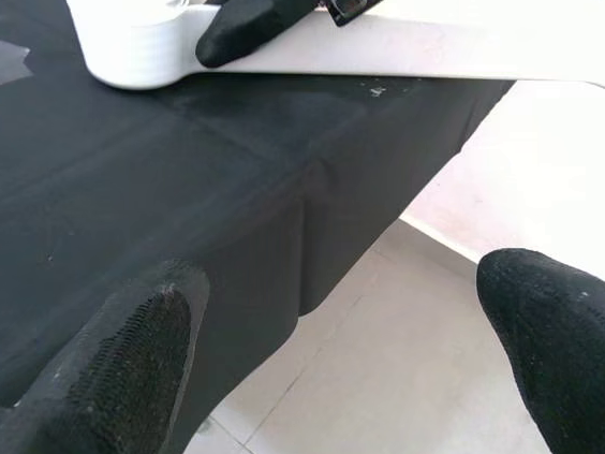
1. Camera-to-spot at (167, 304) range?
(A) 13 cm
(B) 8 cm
(B)
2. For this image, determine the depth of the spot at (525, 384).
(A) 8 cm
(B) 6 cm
(A)
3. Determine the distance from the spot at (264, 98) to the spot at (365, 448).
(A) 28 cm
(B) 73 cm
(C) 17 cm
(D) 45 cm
(B)
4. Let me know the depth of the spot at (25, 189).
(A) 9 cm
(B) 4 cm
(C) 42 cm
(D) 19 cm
(D)
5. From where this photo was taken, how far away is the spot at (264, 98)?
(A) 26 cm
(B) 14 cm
(A)
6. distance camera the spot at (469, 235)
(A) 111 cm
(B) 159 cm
(A)
